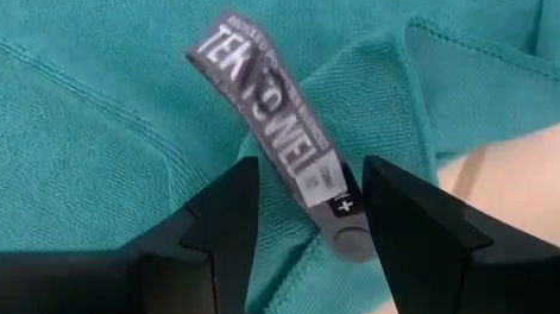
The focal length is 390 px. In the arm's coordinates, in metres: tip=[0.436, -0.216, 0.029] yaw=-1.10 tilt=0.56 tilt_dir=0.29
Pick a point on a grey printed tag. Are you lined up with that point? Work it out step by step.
Grey printed tag: at (265, 114)
Spot straight below the gripper: (315, 177)
Gap right in the image: about -0.015 m
Gap up in the image: about 0.017 m
Image right, in the arm's axes = (cos(yaw), sin(yaw)) = (cos(-1.10), sin(-1.10)) = (0.454, -0.891)
Image up, in the arm's axes = (-sin(yaw), cos(yaw)) = (0.891, 0.454)
Move = gap right * image right + gap up * image up = -0.015 * (0.454, -0.891) + 0.017 * (0.891, 0.454) = (0.008, 0.021) m
Goal = tip + move = (0.436, -0.216) + (0.008, 0.021) = (0.444, -0.195) m
Length of the move = sqrt(0.008^2 + 0.021^2) = 0.022 m
Lined up (within 0.02 m)? 0.022 >= 0.02, so no
